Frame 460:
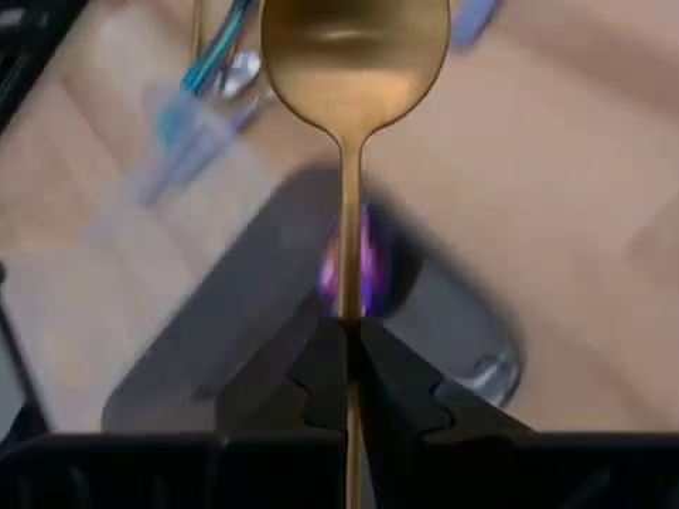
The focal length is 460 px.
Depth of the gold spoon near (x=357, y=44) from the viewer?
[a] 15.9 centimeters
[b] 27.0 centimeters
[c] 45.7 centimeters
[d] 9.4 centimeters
d
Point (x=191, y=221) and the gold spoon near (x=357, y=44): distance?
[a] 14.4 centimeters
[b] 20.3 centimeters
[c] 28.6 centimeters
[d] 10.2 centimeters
c
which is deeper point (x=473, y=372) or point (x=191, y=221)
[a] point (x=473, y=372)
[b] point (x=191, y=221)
b
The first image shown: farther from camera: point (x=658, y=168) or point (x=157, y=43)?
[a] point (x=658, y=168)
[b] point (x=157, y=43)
b
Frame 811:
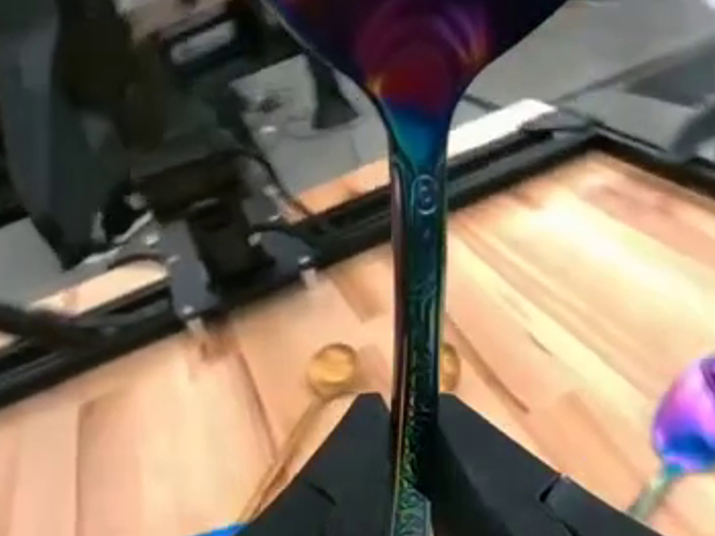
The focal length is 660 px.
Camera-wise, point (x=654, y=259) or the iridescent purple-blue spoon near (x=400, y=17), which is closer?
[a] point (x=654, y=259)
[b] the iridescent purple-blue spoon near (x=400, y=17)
b
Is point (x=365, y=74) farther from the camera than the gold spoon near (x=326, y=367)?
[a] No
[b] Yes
a
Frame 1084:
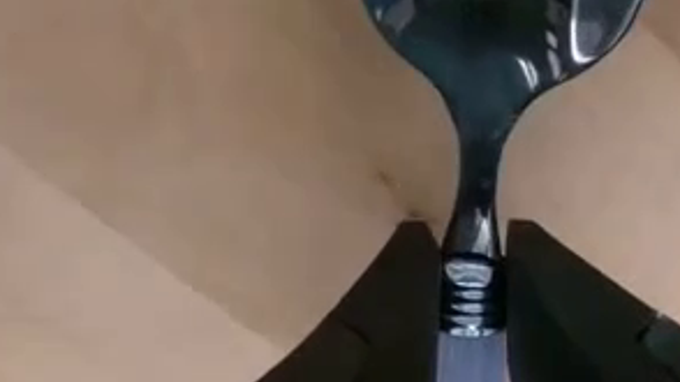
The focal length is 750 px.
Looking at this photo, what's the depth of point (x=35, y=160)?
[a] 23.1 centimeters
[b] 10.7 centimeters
b
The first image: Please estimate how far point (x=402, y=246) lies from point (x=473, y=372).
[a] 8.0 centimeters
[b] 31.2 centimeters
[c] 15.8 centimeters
a
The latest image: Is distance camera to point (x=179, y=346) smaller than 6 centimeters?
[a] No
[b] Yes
a
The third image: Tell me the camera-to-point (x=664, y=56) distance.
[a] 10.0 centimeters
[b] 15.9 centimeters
a
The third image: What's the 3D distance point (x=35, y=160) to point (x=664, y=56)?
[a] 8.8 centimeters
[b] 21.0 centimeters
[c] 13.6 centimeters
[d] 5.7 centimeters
a
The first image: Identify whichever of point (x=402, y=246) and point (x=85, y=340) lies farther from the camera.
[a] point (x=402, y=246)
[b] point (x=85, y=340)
b
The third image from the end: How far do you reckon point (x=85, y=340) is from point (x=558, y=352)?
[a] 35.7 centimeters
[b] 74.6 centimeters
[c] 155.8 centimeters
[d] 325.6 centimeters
a
